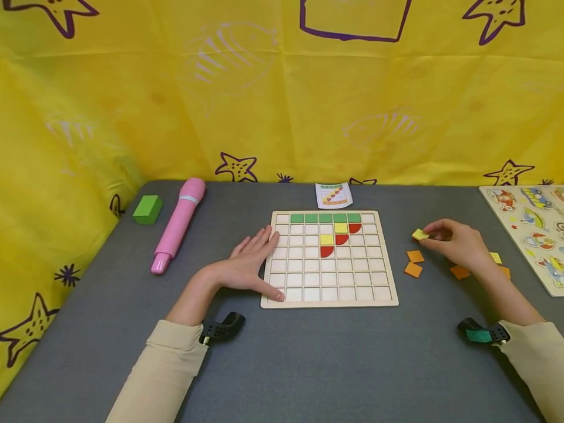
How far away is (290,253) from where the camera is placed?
0.51 m

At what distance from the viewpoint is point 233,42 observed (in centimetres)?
43.4

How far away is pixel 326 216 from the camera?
0.56 metres

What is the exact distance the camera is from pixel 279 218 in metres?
0.57

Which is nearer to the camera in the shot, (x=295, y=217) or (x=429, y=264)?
(x=429, y=264)

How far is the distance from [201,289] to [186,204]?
23.7 centimetres

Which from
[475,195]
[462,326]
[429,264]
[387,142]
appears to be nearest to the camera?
[462,326]

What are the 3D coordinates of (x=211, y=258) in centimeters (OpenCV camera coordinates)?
(-12.6, 9.5, 52.6)

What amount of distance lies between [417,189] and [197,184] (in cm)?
50.4

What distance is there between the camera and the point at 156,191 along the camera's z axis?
0.69m

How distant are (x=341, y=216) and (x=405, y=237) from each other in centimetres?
13.7

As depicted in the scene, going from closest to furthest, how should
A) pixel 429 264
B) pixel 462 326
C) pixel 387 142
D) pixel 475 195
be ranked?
pixel 462 326 < pixel 429 264 < pixel 387 142 < pixel 475 195

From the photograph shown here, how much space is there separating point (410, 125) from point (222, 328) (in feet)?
1.66

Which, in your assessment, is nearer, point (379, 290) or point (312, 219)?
point (379, 290)

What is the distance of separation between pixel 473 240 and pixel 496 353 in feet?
0.61

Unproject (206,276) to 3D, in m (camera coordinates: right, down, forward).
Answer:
(-0.107, 0.104, 0.414)

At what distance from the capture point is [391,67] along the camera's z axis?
40.9 cm

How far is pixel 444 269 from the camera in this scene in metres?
0.46

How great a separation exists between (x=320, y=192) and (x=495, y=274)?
0.37 m

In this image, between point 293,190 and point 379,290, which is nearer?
point 379,290

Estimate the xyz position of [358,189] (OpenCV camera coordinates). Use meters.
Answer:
(0.180, -0.059, 0.622)

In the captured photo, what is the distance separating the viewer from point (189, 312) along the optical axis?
388mm

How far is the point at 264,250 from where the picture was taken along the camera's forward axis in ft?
1.63
